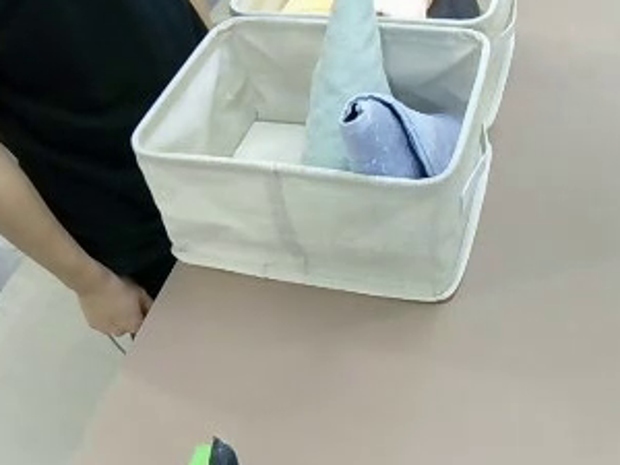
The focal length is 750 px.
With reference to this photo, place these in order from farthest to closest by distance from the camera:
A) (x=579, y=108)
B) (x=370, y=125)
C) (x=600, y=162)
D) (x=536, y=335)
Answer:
(x=579, y=108), (x=600, y=162), (x=536, y=335), (x=370, y=125)

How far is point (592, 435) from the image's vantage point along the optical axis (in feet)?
1.743

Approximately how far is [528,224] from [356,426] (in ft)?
0.844

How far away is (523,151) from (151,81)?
418mm

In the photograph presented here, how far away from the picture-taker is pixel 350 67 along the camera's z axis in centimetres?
66.1

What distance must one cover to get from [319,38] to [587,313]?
372 mm

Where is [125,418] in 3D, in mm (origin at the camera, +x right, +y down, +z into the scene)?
(-158, 157, 610)

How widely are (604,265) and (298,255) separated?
0.274m

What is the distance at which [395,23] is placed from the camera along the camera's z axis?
2.282 feet

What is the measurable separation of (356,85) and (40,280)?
1543mm

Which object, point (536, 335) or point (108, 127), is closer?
point (536, 335)

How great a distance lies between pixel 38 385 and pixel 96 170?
42.84 inches

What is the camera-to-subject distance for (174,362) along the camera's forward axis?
25.19 inches

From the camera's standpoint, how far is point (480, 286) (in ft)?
2.111

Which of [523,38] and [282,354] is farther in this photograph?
[523,38]

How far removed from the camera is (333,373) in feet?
2.001

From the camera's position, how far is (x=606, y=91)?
0.796 m

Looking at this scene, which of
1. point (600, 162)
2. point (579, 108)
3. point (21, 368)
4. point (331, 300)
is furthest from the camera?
point (21, 368)

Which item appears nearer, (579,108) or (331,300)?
(331,300)

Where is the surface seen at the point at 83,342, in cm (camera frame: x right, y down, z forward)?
(-56.8, 27.2, 180.5)

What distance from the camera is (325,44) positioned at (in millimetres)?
664

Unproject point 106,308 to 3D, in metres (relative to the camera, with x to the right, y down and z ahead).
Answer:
(-0.257, 0.096, 0.917)

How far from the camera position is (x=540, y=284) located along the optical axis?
63.5 cm
